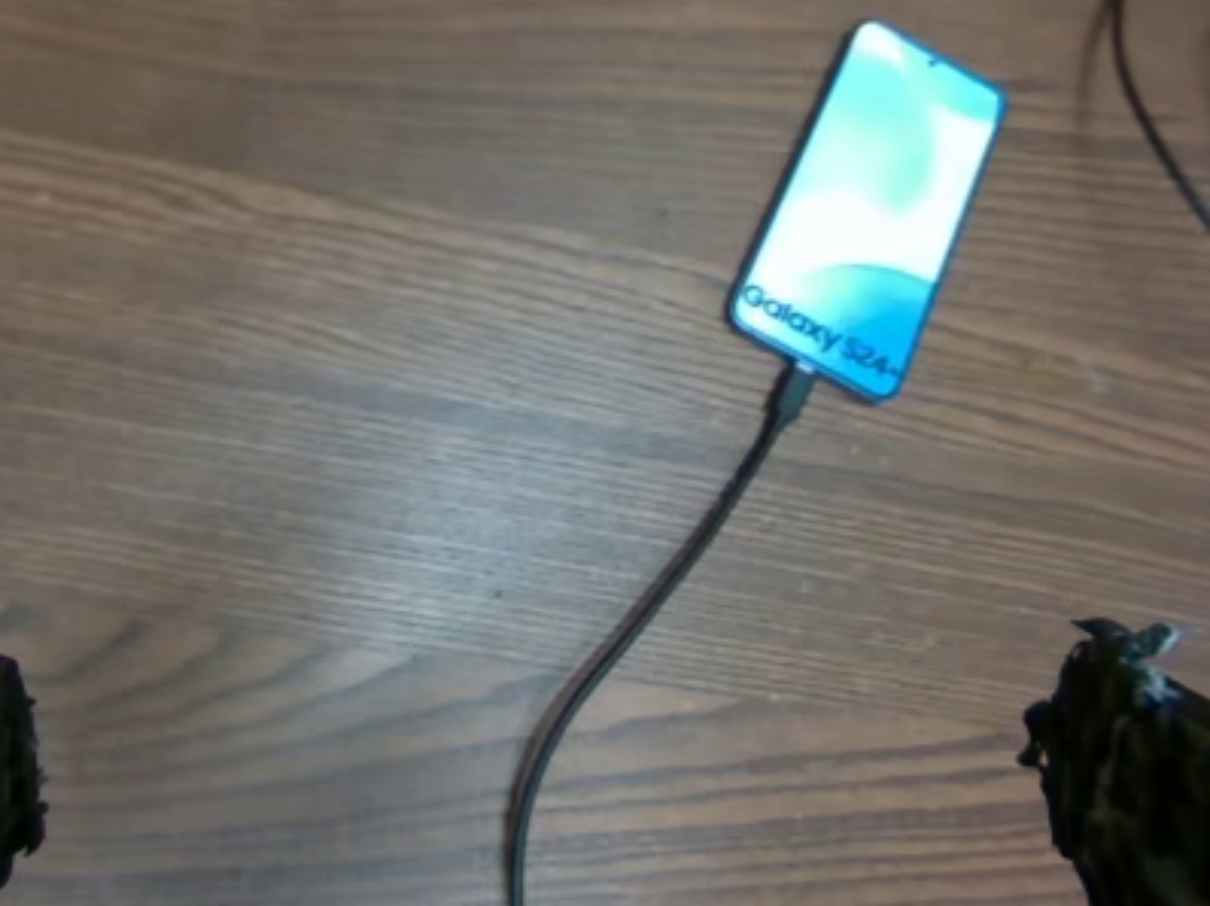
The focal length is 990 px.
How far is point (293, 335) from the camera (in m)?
0.357
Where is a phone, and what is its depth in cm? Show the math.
Location: (837, 284)
Edges: (788, 173), (953, 245)
Apparent size = √((953 - 788)² + (245 - 173)²) = 180 px
Real size ≈ 7.5 cm
Depth = focal length × real size / apparent size = 990 × 7.5 / 180 = 41.2 cm
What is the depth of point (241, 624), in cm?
33.2
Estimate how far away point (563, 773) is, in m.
0.341
